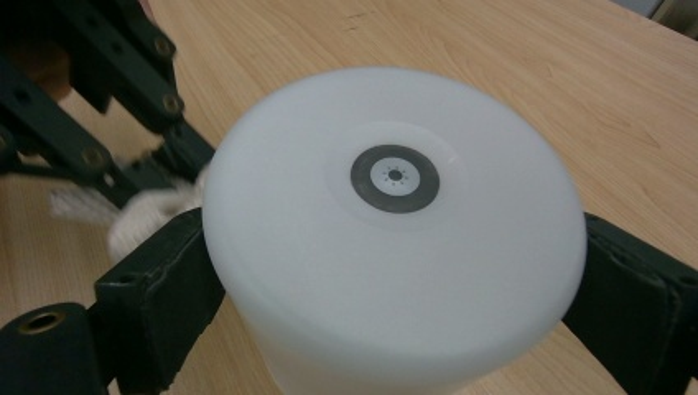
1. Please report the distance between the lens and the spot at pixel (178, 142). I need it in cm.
approximately 12.4 cm
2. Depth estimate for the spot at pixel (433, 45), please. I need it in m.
approximately 0.332 m
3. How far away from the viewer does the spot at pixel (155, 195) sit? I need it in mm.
approximately 111 mm
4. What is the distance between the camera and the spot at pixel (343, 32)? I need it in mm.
approximately 338 mm
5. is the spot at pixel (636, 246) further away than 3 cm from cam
yes
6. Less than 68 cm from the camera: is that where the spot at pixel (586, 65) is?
yes
